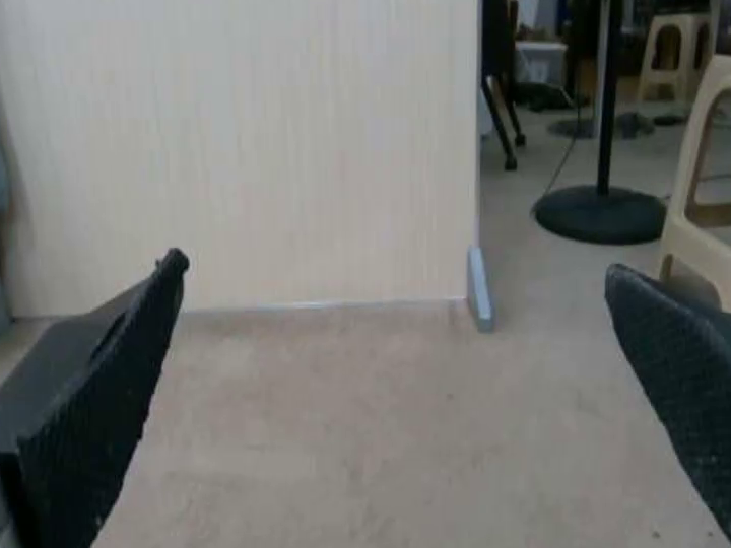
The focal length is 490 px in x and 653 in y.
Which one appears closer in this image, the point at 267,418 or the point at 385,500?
the point at 385,500

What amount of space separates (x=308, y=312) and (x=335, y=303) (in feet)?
0.226

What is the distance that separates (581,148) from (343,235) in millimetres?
1667

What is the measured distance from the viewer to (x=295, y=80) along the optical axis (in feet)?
3.555

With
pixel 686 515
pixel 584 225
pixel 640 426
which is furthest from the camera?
pixel 584 225

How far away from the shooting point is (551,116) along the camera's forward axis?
10.202 ft

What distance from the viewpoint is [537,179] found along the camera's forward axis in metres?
2.012

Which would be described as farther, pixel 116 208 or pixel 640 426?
pixel 116 208

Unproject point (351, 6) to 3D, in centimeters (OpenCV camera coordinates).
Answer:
(-2.9, -42.3, 104.4)

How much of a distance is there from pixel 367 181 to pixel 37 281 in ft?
2.806

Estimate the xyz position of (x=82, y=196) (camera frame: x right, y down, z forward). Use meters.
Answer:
(-0.674, -0.139, 1.165)

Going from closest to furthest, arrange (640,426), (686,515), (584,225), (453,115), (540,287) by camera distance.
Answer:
1. (686,515)
2. (640,426)
3. (453,115)
4. (540,287)
5. (584,225)

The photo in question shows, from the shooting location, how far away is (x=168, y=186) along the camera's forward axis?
1152mm

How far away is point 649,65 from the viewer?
319.7cm

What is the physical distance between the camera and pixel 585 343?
1.024 meters

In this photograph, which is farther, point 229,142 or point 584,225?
point 584,225

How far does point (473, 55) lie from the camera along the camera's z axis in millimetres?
1062

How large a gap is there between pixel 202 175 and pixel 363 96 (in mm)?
397

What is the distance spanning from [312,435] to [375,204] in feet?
1.526

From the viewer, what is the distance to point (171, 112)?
110.9 cm

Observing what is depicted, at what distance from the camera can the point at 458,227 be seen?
3.797ft

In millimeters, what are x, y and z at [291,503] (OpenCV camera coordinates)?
(-109, 255, 723)

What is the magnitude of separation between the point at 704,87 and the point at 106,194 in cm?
133.6
